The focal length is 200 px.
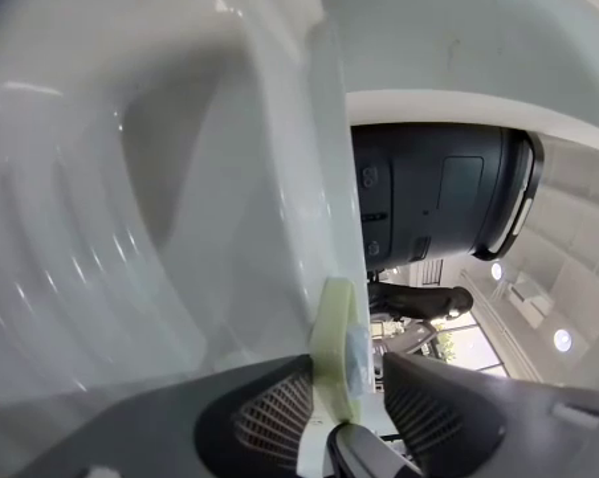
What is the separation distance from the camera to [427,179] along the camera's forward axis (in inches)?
16.76

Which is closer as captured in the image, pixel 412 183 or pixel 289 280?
pixel 289 280

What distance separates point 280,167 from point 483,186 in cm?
59.5

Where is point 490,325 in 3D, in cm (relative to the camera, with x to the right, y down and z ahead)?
(526.4, 237.5, 360.9)

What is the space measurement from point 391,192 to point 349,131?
1.220ft

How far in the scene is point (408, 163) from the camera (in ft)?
1.374

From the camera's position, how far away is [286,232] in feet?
0.287

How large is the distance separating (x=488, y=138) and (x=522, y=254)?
6154 mm

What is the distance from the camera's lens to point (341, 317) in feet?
0.335

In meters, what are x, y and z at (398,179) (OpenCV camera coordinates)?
(0.236, -0.154, 0.445)

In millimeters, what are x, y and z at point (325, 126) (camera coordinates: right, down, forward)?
(16, -86, 144)

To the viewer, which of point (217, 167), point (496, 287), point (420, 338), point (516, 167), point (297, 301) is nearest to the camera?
point (217, 167)

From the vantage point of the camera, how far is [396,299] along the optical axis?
3.176ft

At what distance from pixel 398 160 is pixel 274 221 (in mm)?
450

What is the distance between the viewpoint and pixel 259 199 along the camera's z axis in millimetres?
84

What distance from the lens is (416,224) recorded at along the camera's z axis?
50.4 cm

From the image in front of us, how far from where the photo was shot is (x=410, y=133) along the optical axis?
38.6 cm

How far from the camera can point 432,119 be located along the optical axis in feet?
1.002

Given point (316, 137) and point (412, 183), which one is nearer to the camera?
point (316, 137)

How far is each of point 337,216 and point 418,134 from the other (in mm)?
386

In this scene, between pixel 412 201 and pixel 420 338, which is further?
pixel 420 338

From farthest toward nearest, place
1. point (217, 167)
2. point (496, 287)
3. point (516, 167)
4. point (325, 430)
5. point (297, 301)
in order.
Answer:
point (496, 287), point (516, 167), point (325, 430), point (297, 301), point (217, 167)

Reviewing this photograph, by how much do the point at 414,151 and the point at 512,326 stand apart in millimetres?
6041
